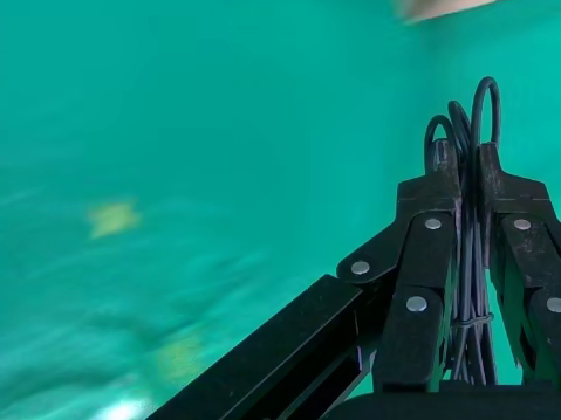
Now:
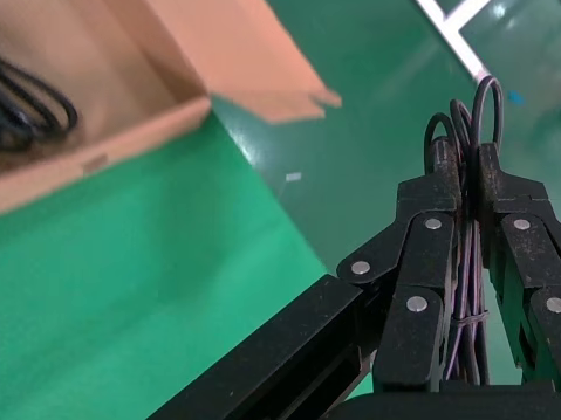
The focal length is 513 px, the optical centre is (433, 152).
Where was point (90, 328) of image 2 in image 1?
[535, 174]
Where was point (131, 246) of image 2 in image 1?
out of view
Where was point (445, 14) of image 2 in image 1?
out of view
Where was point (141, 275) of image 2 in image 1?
out of view
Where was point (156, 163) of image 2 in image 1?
out of view
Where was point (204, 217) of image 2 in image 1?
out of view
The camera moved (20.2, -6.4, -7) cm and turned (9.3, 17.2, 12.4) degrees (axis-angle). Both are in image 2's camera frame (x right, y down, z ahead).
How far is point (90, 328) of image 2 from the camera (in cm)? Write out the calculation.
In image 1: (535, 174)
Lens distortion: small
Without the rotation = (535, 174) rotated by (-9.3, -17.2, -12.4) degrees = (392, 252)
Shift in x = 392 - 90 = 302 px
Pixels from centre = 392 - 433 = -41 px
Depth = (focal length × move right - pixels from centre × move ahead) / shift = (513 × 20.2 - (-41) × (-7)) / 302 = (10362.6 - 287) / 302 = 10075.6 / 302 = 33.4 cm
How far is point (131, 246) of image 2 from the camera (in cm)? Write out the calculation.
In image 1: out of view, so can't triangulate
Depth ≈ 36.3 cm
